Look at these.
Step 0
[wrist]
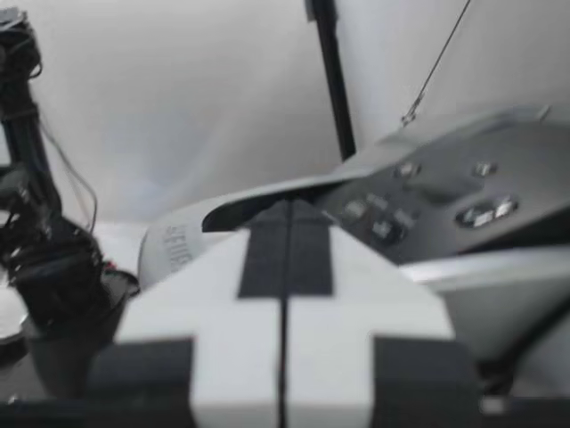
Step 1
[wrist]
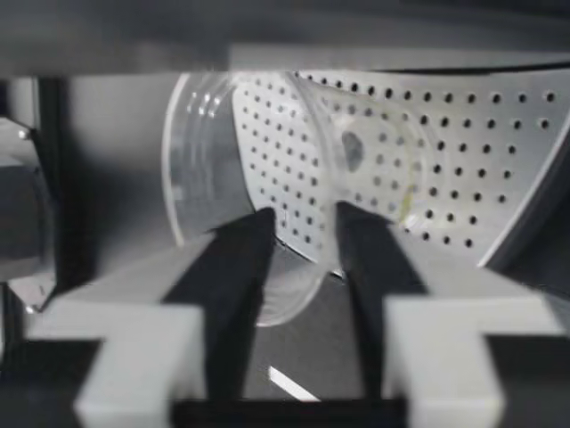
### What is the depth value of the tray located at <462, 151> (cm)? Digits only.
21.0

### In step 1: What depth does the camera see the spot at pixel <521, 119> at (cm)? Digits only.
18.9

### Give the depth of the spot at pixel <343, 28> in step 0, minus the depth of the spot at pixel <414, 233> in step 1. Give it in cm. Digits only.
50.2

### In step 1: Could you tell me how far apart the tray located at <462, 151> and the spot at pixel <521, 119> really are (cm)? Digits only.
2.6

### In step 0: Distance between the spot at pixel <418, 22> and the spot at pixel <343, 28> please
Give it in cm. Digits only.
15.0

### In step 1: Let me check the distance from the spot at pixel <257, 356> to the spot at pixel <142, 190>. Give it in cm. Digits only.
17.4

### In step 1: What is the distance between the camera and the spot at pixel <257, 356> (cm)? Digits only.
36.6

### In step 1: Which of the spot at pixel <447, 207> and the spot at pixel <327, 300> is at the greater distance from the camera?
spot at pixel <327, 300>

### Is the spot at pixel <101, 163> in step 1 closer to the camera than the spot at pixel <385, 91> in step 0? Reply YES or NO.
YES

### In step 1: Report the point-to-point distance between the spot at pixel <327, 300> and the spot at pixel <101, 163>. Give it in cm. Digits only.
29.0

